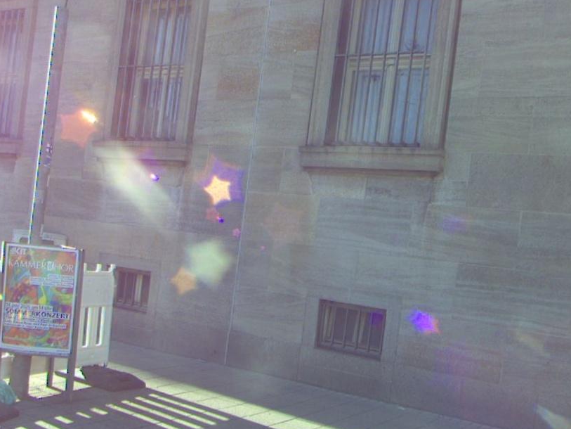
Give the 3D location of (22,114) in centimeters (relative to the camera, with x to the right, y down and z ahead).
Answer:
(-403, -146, 1077)

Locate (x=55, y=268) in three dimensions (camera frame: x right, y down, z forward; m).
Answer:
(-1.92, 0.43, 5.77)

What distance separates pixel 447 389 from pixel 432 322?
66 cm

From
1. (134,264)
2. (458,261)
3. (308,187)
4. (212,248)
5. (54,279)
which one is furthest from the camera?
(134,264)

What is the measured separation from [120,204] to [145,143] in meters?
0.89

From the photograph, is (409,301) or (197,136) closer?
(409,301)

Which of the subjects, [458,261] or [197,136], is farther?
[197,136]

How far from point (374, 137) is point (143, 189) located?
3233 mm

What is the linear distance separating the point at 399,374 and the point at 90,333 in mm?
3170

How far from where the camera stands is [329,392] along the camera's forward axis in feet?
24.3

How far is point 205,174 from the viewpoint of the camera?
876 cm

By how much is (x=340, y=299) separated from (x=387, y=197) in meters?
1.18

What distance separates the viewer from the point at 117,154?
373 inches

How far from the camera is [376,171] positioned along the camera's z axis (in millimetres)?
7477

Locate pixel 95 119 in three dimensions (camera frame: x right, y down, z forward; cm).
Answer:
(-269, -128, 994)

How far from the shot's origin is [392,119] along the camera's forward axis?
7.51 metres

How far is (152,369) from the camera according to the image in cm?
757

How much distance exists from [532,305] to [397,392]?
5.30 feet

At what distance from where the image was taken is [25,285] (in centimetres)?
575

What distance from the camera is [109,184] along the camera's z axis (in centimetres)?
965

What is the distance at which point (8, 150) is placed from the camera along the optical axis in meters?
10.7

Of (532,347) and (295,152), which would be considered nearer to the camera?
(532,347)

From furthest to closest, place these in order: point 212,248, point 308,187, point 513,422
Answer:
point 212,248 > point 308,187 > point 513,422
